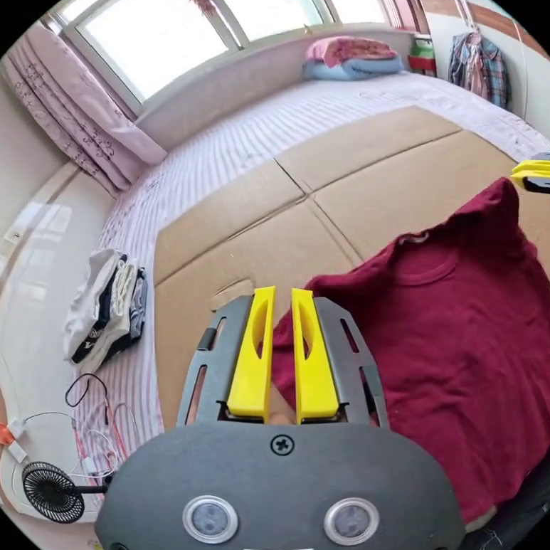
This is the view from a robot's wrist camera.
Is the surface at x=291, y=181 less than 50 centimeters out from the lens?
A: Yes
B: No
B

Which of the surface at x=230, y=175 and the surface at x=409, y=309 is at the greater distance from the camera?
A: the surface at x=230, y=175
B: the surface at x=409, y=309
A

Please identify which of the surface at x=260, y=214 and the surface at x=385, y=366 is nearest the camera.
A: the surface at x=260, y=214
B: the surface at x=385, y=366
B

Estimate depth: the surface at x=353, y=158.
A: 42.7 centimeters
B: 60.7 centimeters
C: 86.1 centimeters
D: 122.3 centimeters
B

